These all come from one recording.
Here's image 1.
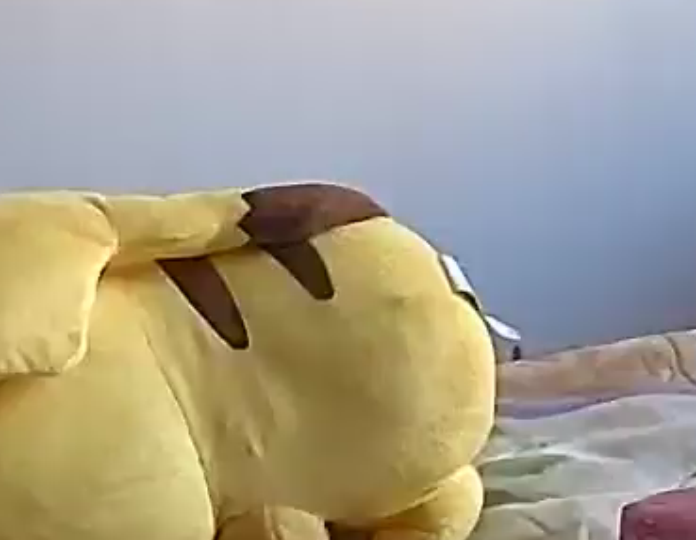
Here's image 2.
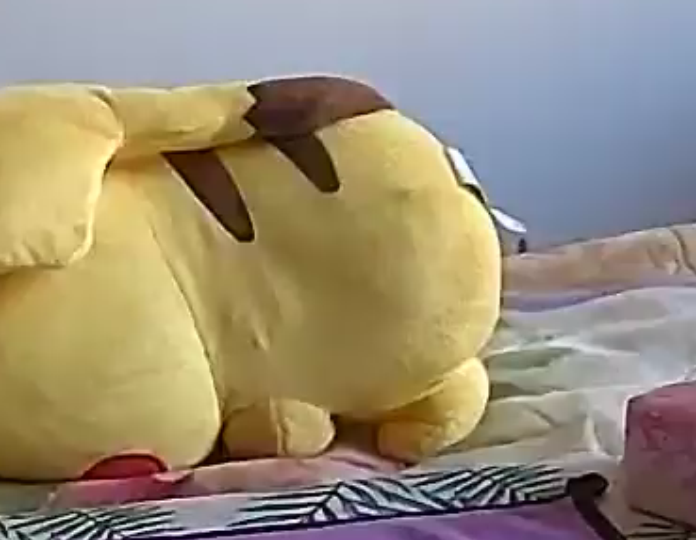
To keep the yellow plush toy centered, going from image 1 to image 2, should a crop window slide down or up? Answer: up
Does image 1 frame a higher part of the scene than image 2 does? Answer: yes
